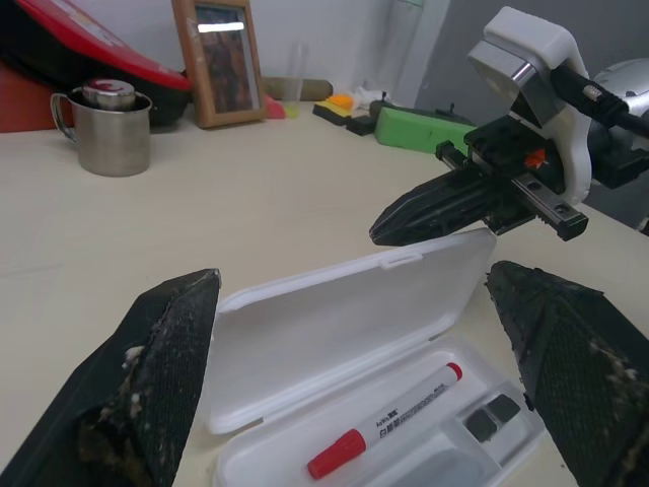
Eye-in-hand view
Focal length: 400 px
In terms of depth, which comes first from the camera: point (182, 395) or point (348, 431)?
point (182, 395)

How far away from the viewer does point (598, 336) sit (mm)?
65 millimetres

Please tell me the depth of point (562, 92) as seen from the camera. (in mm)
175 millimetres

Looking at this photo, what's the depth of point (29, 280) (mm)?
285 millimetres

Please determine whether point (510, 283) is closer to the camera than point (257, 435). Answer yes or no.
yes

